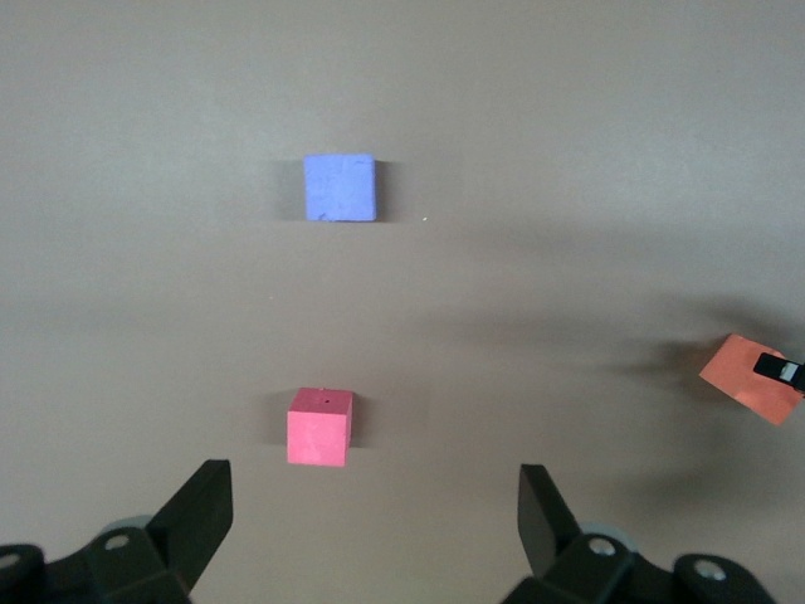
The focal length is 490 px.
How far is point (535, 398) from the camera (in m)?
0.556
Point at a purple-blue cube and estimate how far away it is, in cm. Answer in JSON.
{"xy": [338, 189], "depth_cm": 44.3}
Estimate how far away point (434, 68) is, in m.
0.475
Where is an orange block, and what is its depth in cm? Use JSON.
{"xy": [745, 376], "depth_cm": 49.6}
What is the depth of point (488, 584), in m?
0.613
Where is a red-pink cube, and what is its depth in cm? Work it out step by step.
Pixel: (318, 428)
Edge pixels: (315, 464), (322, 389)
Size in pixels = sqrt((322 - 315)^2 + (464 - 389)^2) = 75 px
Physical size ≈ 8.0 cm
Depth = focal length * physical size / size in pixels = 490 * 8.0 / 75 = 52.3 cm
